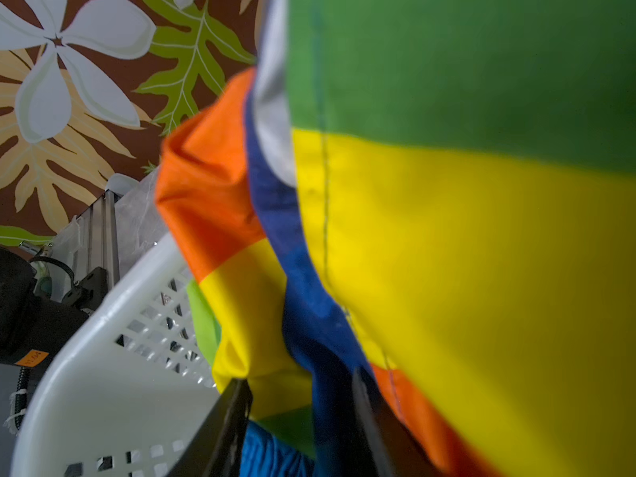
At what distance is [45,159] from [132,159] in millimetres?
126

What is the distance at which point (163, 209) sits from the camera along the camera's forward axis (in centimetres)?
8.1

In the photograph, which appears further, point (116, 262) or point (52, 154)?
point (52, 154)

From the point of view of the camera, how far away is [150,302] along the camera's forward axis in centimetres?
15.0

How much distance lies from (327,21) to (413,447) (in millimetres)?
85

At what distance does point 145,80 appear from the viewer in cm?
42.8

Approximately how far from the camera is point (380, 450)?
65 mm

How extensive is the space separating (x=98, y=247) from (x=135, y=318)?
33.7 cm

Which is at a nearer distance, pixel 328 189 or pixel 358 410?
pixel 328 189

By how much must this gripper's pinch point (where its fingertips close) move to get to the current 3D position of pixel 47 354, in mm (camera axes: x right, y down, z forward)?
(-273, 60, 152)

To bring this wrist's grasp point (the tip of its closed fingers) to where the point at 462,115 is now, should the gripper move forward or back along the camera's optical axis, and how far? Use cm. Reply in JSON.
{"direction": "back", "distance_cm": 4.8}

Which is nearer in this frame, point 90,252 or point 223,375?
point 223,375

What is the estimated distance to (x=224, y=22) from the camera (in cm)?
45.4

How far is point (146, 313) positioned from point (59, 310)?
0.198 metres

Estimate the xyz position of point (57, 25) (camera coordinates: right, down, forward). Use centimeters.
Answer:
(-36.3, -27.7, 33.7)

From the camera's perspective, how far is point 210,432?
0.068 m

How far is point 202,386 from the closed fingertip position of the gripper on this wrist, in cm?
14.5

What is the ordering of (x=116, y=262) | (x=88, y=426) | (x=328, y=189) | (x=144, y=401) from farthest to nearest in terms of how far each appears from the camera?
(x=116, y=262) → (x=144, y=401) → (x=88, y=426) → (x=328, y=189)

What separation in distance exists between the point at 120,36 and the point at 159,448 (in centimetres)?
51.1

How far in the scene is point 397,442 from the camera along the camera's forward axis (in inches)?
2.64

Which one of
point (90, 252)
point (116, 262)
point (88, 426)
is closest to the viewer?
point (88, 426)

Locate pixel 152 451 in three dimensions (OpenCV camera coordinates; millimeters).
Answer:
(-103, 123, 156)

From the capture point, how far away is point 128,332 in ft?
0.500

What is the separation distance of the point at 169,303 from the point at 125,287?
2.6 cm

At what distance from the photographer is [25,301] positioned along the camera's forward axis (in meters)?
0.232

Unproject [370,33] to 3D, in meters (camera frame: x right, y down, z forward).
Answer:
(0.008, -0.032, 0.046)

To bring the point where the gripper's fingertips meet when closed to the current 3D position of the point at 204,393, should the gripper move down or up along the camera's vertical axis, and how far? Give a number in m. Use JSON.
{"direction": "down", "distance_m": 0.060}
